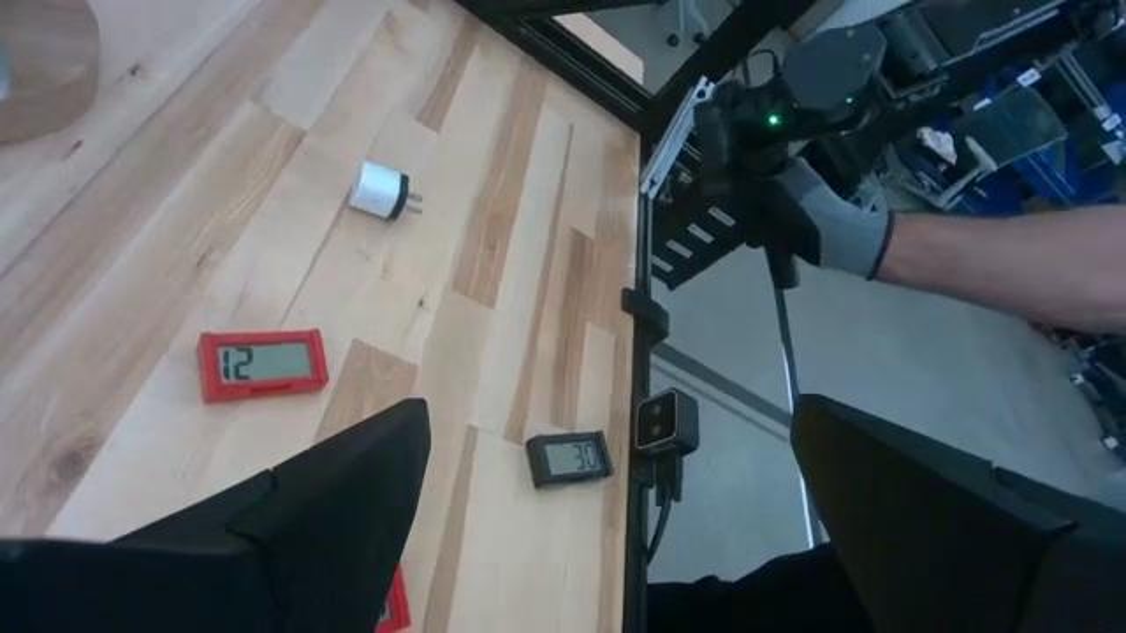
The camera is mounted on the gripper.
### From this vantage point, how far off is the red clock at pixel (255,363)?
31.8 cm

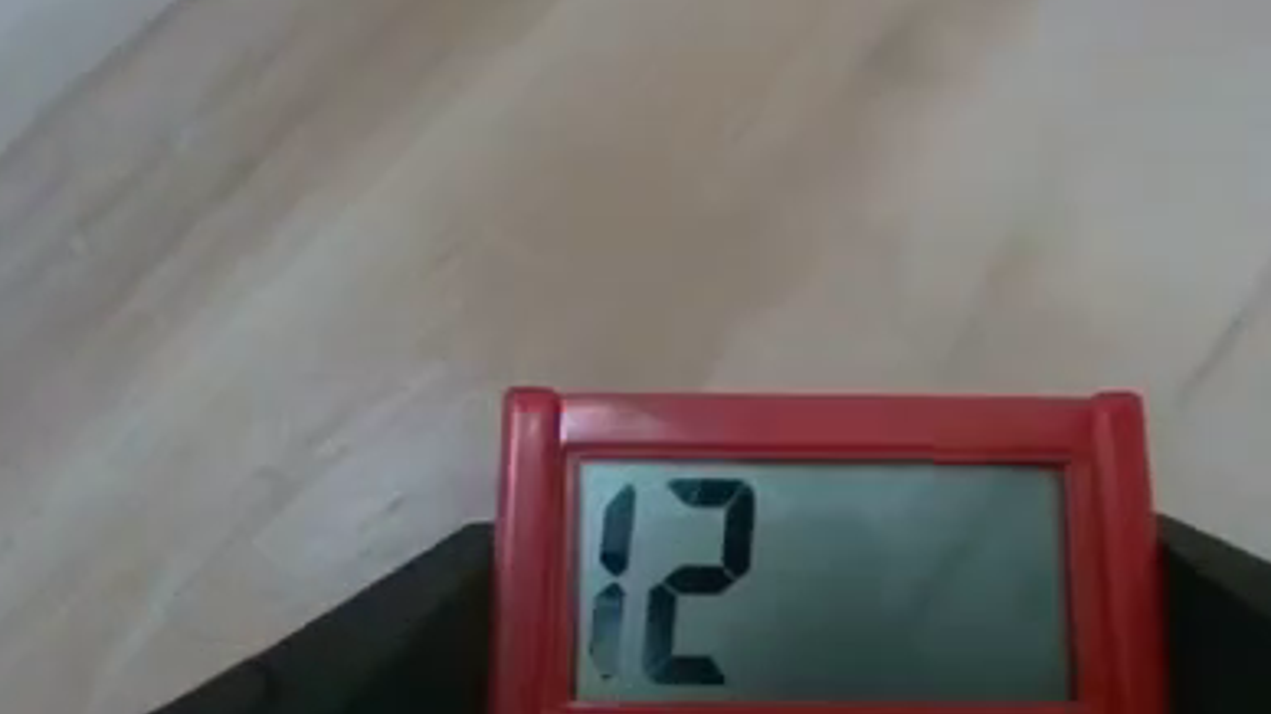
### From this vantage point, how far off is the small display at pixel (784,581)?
10.0 cm

